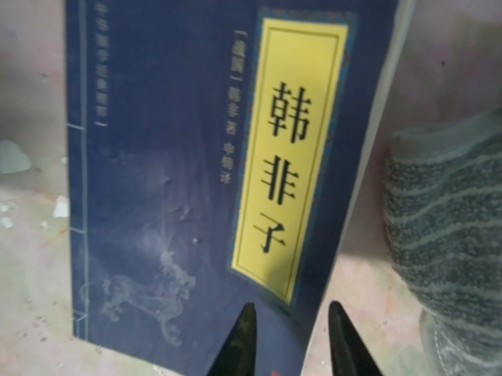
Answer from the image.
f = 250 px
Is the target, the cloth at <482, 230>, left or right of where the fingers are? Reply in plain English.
To reach the cloth at <482, 230>, the hand has to go right.
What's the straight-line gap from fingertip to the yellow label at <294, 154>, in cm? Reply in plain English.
The yellow label at <294, 154> lies roughly 5.6 cm from the fingertips.
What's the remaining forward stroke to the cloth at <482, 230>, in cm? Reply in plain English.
The remaining forward travel before the fingers are even with the cloth at <482, 230> is 1.3 cm.
